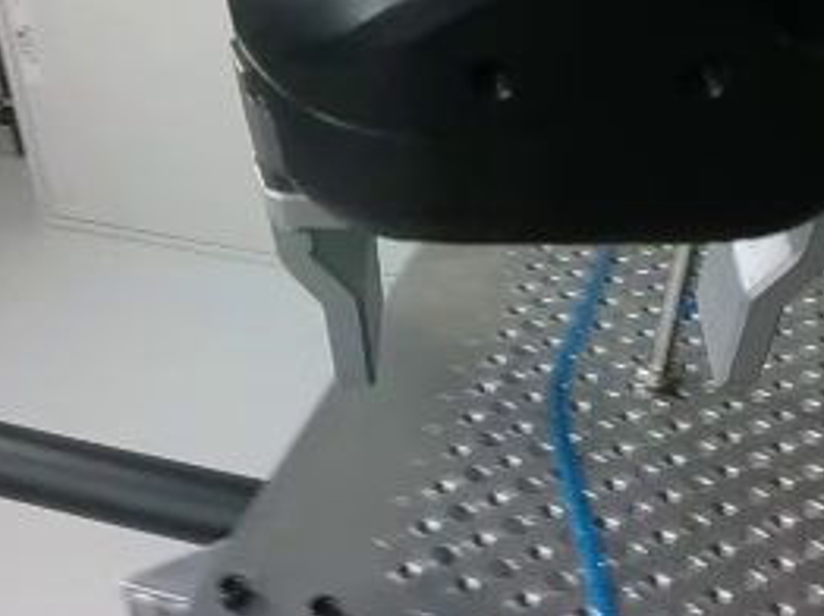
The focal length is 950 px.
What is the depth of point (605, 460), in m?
0.37
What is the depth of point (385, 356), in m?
0.41
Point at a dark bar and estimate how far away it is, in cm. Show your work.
Location: (117, 488)
Endpoints: (11, 497), (26, 430)
Size in the image = sqrt((26 - 11)^2 + (497 - 430)^2) = 69 px
Real size ≈ 2.8 cm
Depth = focal length * real size / size in the image = 950 * 2.8 / 69 = 38.6 cm
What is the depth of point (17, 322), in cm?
154.4
